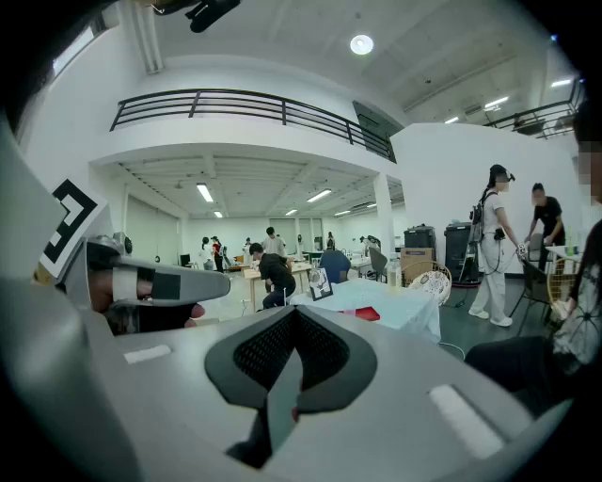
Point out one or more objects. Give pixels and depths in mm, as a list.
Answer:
- red tray [366,313]: 572 mm

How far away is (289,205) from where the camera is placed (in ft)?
17.025

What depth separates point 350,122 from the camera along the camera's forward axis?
8.724ft

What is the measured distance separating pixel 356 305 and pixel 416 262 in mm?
2283

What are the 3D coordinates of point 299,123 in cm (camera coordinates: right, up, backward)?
(0.0, 203.3, -215.1)

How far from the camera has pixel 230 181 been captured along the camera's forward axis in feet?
10.234

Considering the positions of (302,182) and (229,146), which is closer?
(229,146)

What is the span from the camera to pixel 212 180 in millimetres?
2876

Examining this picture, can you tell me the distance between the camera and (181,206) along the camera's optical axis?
13.442 ft

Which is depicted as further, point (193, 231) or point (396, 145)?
point (193, 231)

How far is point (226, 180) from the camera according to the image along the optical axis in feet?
9.942

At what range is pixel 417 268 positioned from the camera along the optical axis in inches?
76.38

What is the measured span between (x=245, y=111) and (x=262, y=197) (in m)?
2.796

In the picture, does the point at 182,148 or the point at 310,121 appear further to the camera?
the point at 310,121

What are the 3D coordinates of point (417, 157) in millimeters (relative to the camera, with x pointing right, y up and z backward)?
(2669, 1813, -2433)

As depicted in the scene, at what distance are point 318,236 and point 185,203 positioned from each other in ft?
16.344

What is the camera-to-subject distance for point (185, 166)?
2131mm

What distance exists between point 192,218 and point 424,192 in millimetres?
7230
